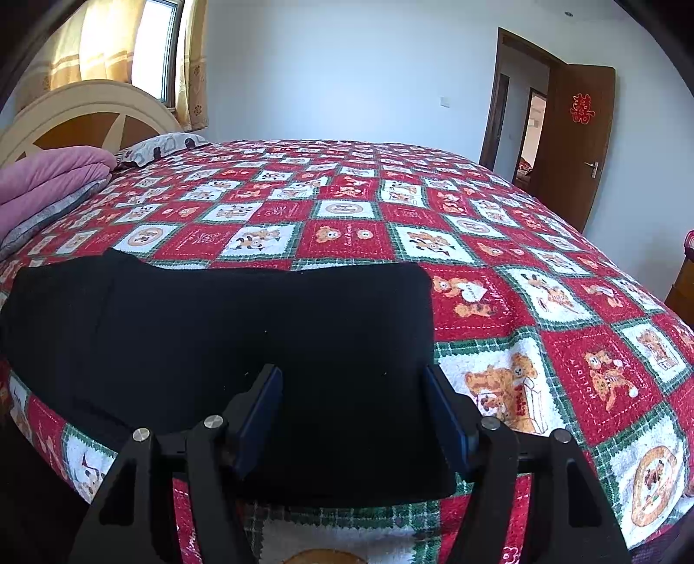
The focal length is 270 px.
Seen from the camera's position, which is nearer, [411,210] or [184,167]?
[411,210]

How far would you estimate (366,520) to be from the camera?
0.301 ft

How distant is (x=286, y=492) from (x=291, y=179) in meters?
0.557

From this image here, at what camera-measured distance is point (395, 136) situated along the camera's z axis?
201.6 centimetres

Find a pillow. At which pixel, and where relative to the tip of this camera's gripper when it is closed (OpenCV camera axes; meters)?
(165, 145), offset (-0.877, -0.761, 0.753)

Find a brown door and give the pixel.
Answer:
[573, 143]

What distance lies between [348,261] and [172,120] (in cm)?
188.8

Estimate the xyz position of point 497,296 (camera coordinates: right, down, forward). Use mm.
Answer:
(122, -2, 197)

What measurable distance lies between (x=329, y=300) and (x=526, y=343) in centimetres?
13.0

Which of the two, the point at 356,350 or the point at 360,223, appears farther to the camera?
the point at 360,223

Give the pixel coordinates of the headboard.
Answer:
[87,117]

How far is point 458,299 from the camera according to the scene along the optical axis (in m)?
0.198

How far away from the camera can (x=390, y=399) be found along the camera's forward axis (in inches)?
4.52

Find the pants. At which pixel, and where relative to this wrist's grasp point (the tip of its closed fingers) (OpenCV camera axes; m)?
(217, 330), offset (-0.075, -0.019, 0.005)

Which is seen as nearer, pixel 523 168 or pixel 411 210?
pixel 411 210

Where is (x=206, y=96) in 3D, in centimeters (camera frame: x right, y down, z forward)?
(-104.4, -146.7, 130.3)

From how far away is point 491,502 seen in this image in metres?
0.040

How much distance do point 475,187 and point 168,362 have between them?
0.746 meters

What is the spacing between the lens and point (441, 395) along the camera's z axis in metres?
0.088

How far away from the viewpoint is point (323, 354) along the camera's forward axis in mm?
129

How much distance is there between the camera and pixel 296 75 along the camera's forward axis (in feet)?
5.399
